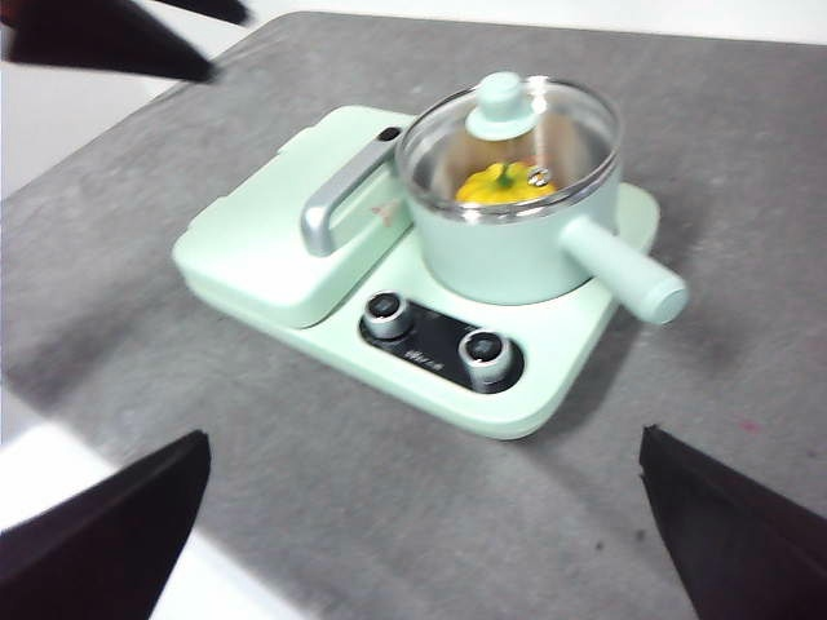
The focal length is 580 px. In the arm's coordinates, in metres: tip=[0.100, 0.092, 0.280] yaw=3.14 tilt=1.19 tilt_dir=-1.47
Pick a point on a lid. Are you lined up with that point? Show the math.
Lid: pixel (507, 129)
Going straight down, the gripper lands: below the image
Offset right in the image ~ 0.034 m
Offset up in the image ~ 0.288 m
Image right, in the arm's axes = (cos(yaw), sin(yaw)) = (cos(3.14), sin(3.14)) = (-1.000, 0.002)
Image up, in the arm's axes = (-sin(yaw), cos(yaw)) = (-0.002, -1.000)
Move = offset right * image right + offset up * image up = 0.034 * (-1.000, 0.002) + 0.288 * (-0.002, -1.000) = (-0.035, -0.288) m
Target = tip + move = (0.100, 0.092) + (-0.035, -0.288) = (0.065, -0.196) m
Distance to move = sqrt((-0.035)**2 + (-0.288)**2) = 0.290 m
Lined up (within 0.02 m)? 0.290 >= 0.02, so no
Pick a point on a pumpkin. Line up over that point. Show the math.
Pumpkin: pixel (500, 185)
Going straight down, the gripper lands: below the image
Offset right in the image ~ 0.024 m
Offset up in the image ~ 0.302 m
Image right, in the arm's axes = (cos(yaw), sin(yaw)) = (cos(3.14), sin(3.14)) = (-1.000, 0.002)
Image up, in the arm's axes = (-sin(yaw), cos(yaw)) = (-0.002, -1.000)
Move = offset right * image right + offset up * image up = 0.024 * (-1.000, 0.002) + 0.302 * (-0.002, -1.000) = (-0.025, -0.302) m
Target = tip + move = (0.100, 0.092) + (-0.025, -0.302) = (0.075, -0.210) m
Distance to move = sqrt((-0.025)**2 + (-0.302)**2) = 0.303 m
Lined up before the move (within 0.02 m)? 0.303 >= 0.02, so no
